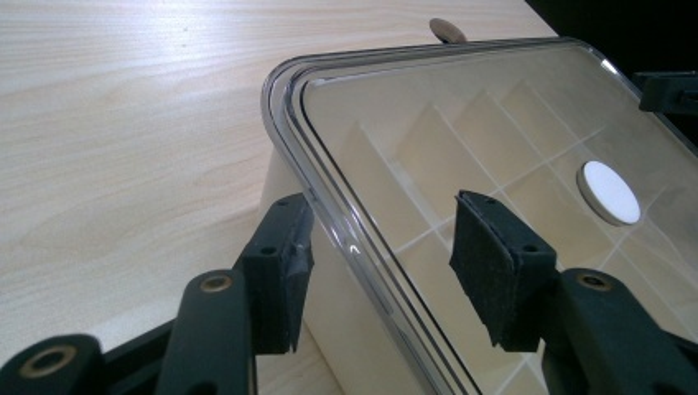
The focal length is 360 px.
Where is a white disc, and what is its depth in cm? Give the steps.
Location: (609, 191)
Endpoints: (581, 167), (636, 222)
Span in pixels = √((636 - 581)² + (222 - 167)²) = 78 px
Actual span ≈ 3.6 cm
Depth = focal length · actual span / span in pixels = 360 · 3.6 / 78 = 16.6 cm
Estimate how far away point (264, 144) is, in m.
0.206
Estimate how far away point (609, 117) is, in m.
0.264
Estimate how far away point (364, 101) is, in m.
0.161
